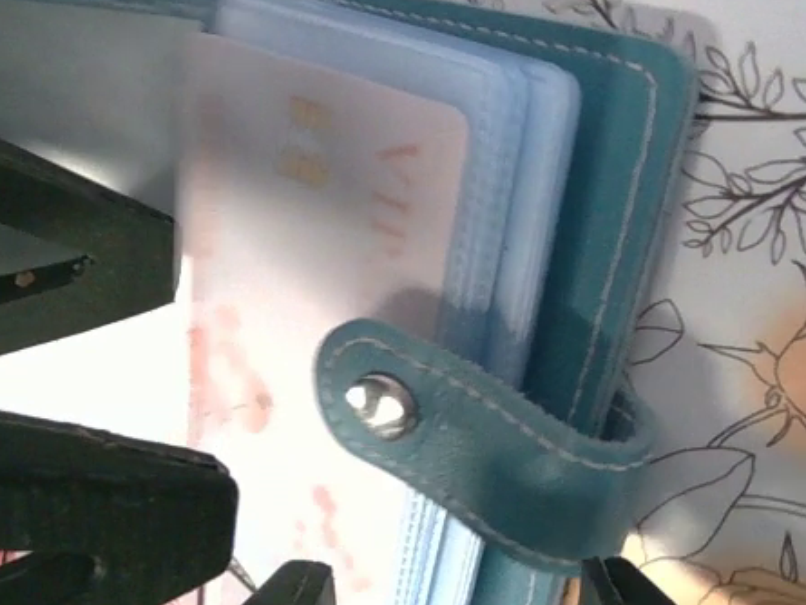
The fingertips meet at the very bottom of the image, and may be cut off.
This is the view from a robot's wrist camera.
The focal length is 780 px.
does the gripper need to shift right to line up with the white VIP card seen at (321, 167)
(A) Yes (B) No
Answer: B
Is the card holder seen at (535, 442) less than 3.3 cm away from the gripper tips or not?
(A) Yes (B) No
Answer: A
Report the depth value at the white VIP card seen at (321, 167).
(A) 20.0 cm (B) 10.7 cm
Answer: B
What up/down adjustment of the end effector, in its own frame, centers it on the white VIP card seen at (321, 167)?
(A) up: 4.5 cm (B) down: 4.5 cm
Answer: A
